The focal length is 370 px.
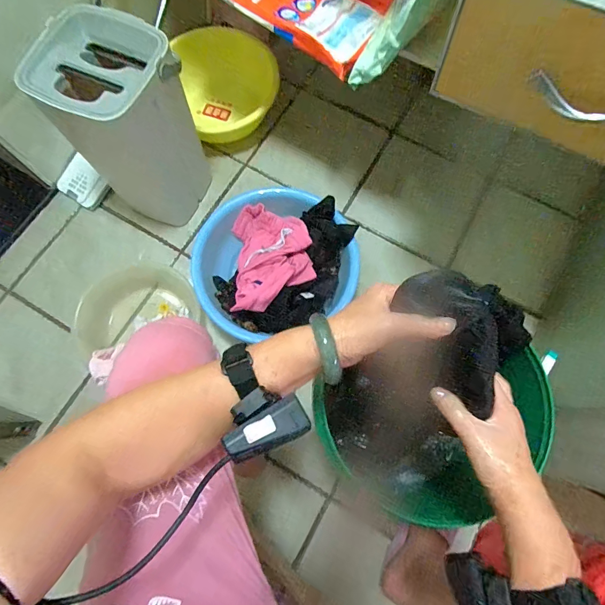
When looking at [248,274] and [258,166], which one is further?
[258,166]

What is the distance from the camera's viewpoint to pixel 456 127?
0.92 meters

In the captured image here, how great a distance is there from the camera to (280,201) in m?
0.84

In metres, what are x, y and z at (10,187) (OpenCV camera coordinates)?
(-0.667, -0.264, 0.846)

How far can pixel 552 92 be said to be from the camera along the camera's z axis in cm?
38.2

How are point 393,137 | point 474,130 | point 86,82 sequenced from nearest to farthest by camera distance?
point 86,82
point 474,130
point 393,137

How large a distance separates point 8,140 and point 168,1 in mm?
527

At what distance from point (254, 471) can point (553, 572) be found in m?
0.59

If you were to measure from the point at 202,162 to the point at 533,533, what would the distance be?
3.074 ft

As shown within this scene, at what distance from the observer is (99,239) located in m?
0.90

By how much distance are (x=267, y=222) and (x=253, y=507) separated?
609mm

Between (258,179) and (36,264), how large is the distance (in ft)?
1.94

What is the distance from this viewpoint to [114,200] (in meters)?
0.93

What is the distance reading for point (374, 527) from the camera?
75.9 cm

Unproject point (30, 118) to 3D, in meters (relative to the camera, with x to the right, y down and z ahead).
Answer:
(-0.577, -0.390, 0.785)

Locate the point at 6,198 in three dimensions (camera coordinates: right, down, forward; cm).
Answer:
(-68.3, -24.1, 85.4)

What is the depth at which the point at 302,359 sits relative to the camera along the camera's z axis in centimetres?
32.8

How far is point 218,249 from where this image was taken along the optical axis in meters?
0.84

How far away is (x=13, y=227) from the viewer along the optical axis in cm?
90.7

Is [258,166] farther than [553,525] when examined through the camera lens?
Yes

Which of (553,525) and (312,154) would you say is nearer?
(553,525)

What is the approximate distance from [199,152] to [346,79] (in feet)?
1.38

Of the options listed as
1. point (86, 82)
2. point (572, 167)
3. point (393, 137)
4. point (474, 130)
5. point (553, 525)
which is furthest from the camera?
point (393, 137)
